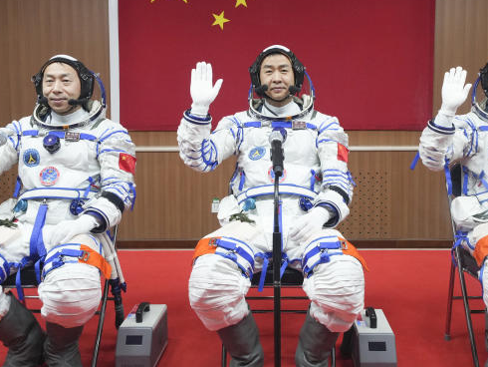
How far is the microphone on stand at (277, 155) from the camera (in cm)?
168.4
